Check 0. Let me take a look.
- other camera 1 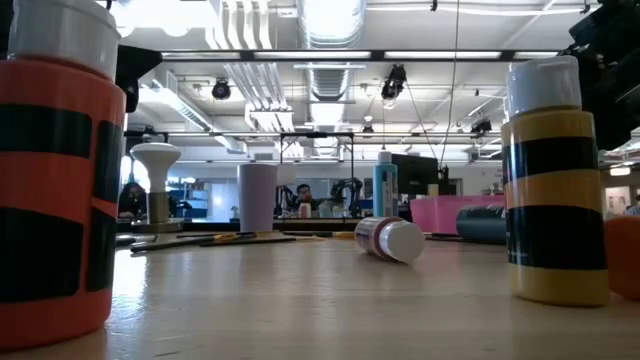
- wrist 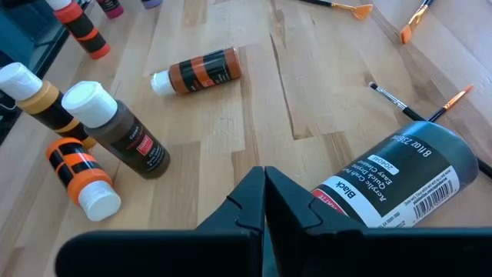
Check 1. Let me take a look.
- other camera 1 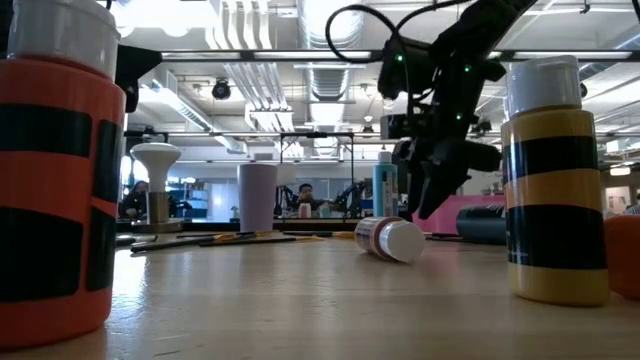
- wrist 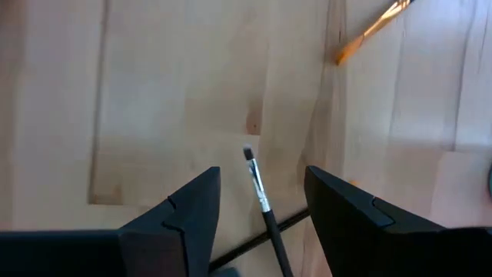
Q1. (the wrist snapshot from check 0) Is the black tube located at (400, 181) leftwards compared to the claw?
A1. No

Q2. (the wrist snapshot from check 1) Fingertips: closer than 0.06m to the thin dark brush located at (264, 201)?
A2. Yes

